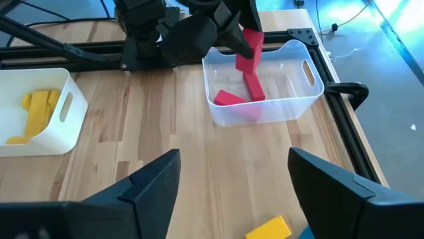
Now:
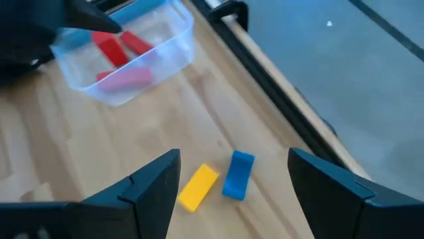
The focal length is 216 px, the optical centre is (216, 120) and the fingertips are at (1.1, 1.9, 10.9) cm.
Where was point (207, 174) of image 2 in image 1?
[280, 226]
